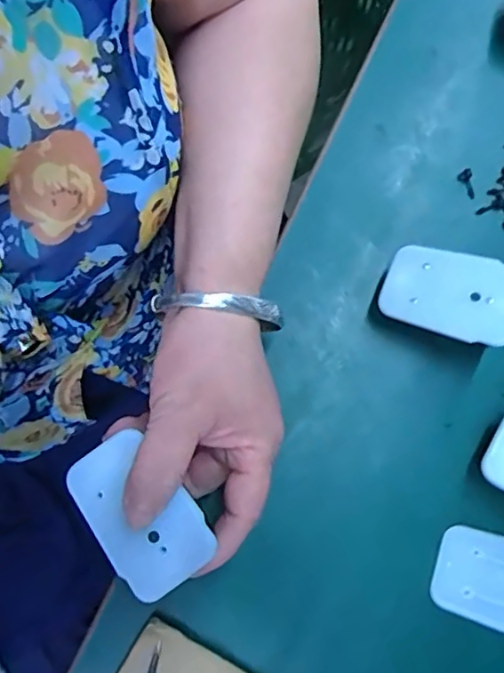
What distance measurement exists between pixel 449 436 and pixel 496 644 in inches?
4.23

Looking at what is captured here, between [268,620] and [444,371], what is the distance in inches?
6.58

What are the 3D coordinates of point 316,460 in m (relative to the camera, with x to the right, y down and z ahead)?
(0.037, 0.070, 0.326)

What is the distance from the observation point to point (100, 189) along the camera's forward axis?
243 mm

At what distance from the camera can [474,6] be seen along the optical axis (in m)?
0.375

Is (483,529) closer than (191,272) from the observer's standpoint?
No

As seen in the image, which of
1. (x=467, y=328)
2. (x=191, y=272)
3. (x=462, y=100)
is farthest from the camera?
(x=462, y=100)

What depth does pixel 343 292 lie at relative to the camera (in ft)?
1.112

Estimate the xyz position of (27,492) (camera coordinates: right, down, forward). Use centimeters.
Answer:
(-18.8, 13.1, 47.7)

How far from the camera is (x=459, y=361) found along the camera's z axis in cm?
32.9

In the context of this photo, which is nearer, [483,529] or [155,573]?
[155,573]

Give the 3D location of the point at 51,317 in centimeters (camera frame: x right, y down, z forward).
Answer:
(-9.0, -0.8, 25.7)

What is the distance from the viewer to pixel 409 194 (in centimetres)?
35.0

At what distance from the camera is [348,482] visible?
322mm

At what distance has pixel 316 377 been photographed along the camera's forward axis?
333 millimetres

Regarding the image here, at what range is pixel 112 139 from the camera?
0.782 feet

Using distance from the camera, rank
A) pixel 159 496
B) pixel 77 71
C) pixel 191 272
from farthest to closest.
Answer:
pixel 191 272 > pixel 159 496 > pixel 77 71

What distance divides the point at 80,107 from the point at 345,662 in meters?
0.290

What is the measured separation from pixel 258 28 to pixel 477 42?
159 mm

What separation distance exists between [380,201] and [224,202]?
12.0 cm

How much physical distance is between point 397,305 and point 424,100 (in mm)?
144

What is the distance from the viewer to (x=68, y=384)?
0.352 metres

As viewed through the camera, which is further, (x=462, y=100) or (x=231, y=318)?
(x=462, y=100)
